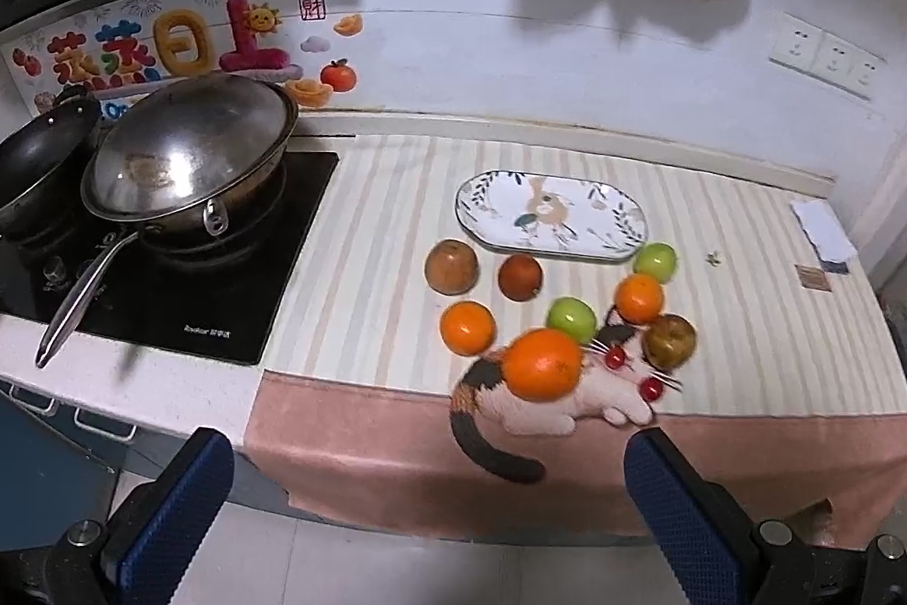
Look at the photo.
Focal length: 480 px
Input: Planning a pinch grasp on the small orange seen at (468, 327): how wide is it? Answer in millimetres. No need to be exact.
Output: Approximately 60 millimetres.
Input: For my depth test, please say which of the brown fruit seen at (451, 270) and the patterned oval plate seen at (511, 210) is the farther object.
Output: I'd go with the patterned oval plate.
